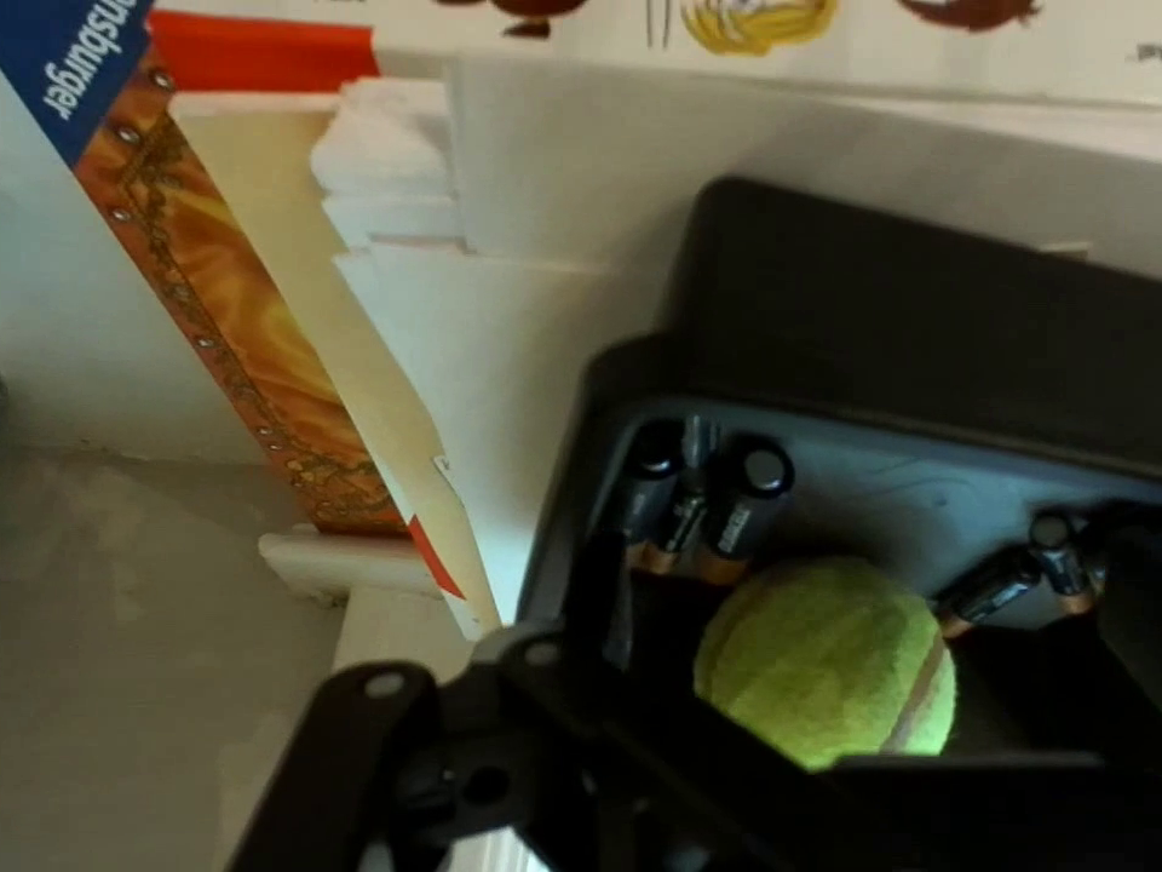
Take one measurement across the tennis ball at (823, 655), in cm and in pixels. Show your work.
Physical size: about 6.0 cm
Endpoints: (731, 593), (948, 739)
Size in pixels = sqrt((948 - 731)^2 + (739 - 593)^2) = 262 px
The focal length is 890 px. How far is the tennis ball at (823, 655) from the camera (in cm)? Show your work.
Distance from the camera = focal length * physical size / size in pixels = 890 * 6.0 / 262 = 20.4 cm
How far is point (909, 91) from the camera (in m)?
0.135
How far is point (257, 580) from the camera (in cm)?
41.6
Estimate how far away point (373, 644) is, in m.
0.381
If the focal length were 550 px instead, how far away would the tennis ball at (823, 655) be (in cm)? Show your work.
Distance from the camera = focal length * physical size / size in pixels = 550 * 6.0 / 262 = 12.6 cm
